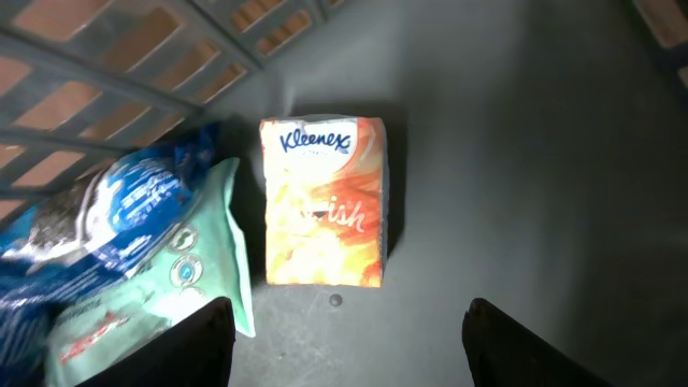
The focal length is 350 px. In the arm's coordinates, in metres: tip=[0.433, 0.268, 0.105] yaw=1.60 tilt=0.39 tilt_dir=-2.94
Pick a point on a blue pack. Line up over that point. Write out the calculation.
Blue pack: at (77, 245)
Spot straight below the gripper: (353, 264)
Offset right in the picture ≈ -0.111 m
Offset up in the picture ≈ 0.009 m
Picture right, in the arm's axes = (cos(yaw), sin(yaw)) = (cos(1.60), sin(1.60)) = (-0.029, 1.000)
Picture up, in the arm's axes = (-sin(yaw), cos(yaw)) = (-1.000, -0.029)
Move = offset right × picture right + offset up × picture up = -0.111 × (-0.029, 1.000) + 0.009 × (-1.000, -0.029) = (-0.006, -0.111) m
Target = tip + move = (0.433, 0.268) + (-0.006, -0.111) = (0.427, 0.157) m
Length of the move = √((-0.006)² + (-0.111)²) = 0.111 m
Lined up already (within 0.02 m)? 0.111 ≥ 0.02, so no
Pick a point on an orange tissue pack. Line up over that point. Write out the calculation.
Orange tissue pack: at (324, 149)
Spot straight below the gripper: (353, 264)
Offset right in the picture ≈ -0.013 m
Offset up in the picture ≈ 0.048 m
Picture right, in the arm's axes = (cos(yaw), sin(yaw)) = (cos(1.60), sin(1.60)) = (-0.029, 1.000)
Picture up, in the arm's axes = (-sin(yaw), cos(yaw)) = (-1.000, -0.029)
Move = offset right × picture right + offset up × picture up = -0.013 × (-0.029, 1.000) + 0.048 × (-1.000, -0.029) = (-0.048, -0.014) m
Target = tip + move = (0.433, 0.268) + (-0.048, -0.014) = (0.385, 0.254) m
Length of the move = √((-0.048)² + (-0.014)²) = 0.050 m
Lined up already (within 0.02 m)? 0.050 ≥ 0.02, so no
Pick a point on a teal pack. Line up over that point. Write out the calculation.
Teal pack: at (195, 272)
Spot straight below the gripper: (353, 264)
Offset right in the picture ≈ -0.068 m
Offset up in the picture ≈ -0.005 m
Picture right, in the arm's axes = (cos(yaw), sin(yaw)) = (cos(1.60), sin(1.60)) = (-0.029, 1.000)
Picture up, in the arm's axes = (-sin(yaw), cos(yaw)) = (-1.000, -0.029)
Move = offset right × picture right + offset up × picture up = -0.068 × (-0.029, 1.000) + (-0.005) × (-1.000, -0.029) = (0.007, -0.068) m
Target = tip + move = (0.433, 0.268) + (0.007, -0.068) = (0.440, 0.200) m
Length of the move = √(0.007² + (-0.068)²) = 0.068 m
Lined up already (within 0.02 m)? 0.068 ≥ 0.02, so no
